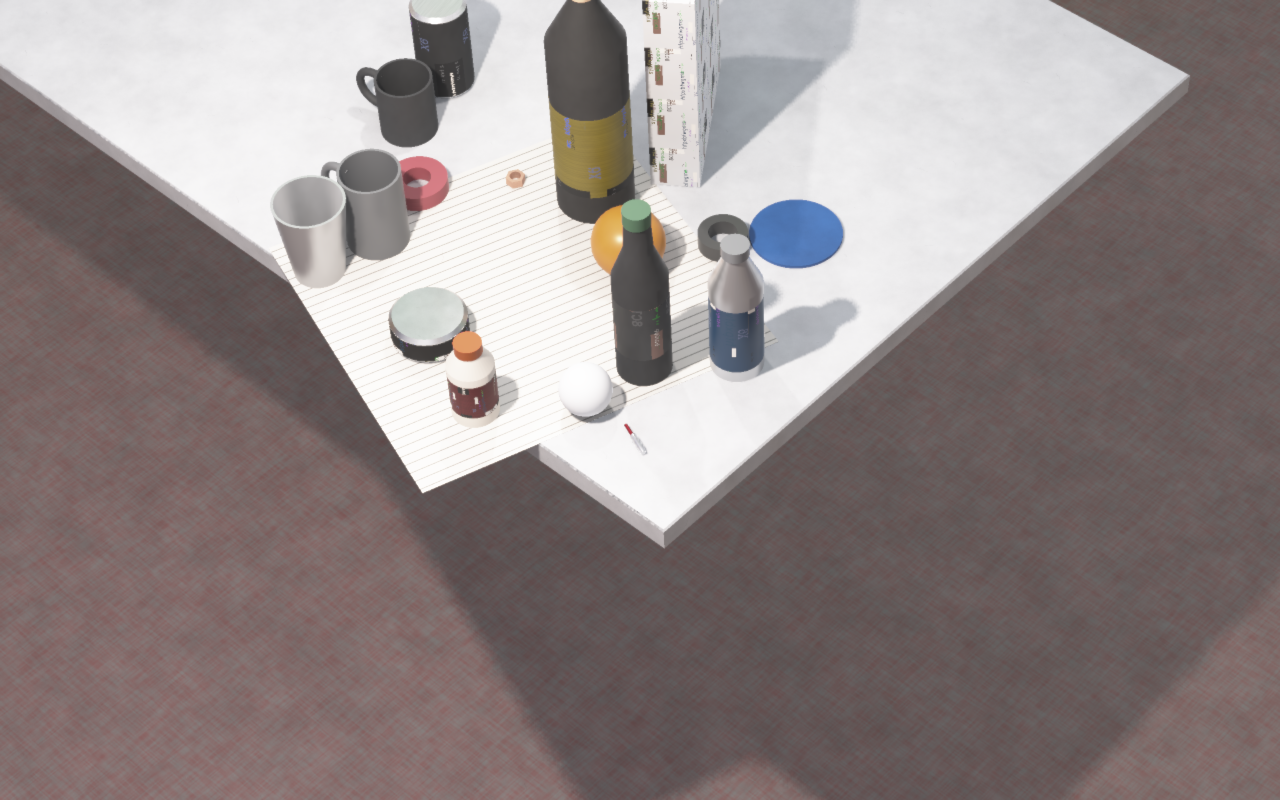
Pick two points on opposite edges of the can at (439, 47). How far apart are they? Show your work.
Physical size ≈ 6.4 cm
Edges: (414, 50), (470, 44)
Size in the image = √((470 - 414)² + (50 - 44)²) = 56 px
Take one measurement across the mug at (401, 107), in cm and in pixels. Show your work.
Physical size ≈ 9.9 cm
Edges: (390, 61), (411, 146)
Size in the image = √((411 - 390)² + (146 - 61)²) = 88 px
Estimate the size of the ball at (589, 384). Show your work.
Physical size ≈ 5.6 cm
Edges: (566, 408), (604, 370)
Size in the image = √((604 - 566)² + (408 - 370)²) = 54 px
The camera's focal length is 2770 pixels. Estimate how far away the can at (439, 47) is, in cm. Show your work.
Distance from the camera = focal length · physical size / size in the image = 2770 · 6.4 / 56 = 316.6 cm
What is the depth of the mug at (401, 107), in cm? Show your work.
Distance from the camera = focal length · physical size / size in the image = 2770 · 9.9 / 88 = 311.6 cm
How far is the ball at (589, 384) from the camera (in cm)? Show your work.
Distance from the camera = focal length · physical size / size in the image = 2770 · 5.6 / 54 = 287.3 cm
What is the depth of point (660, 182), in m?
3.10
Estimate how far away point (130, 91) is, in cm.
324.2
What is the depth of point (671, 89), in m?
2.99
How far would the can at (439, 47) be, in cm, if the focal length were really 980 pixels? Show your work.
Distance from the camera = focal length · physical size / size in the image = 980 · 6.4 / 56 = 112.0 cm
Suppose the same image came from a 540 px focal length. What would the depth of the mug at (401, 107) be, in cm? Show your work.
Distance from the camera = focal length · physical size / size in the image = 540 · 9.9 / 88 = 60.8 cm
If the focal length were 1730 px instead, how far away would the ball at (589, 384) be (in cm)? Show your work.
Distance from the camera = focal length · physical size / size in the image = 1730 · 5.6 / 54 = 179.4 cm
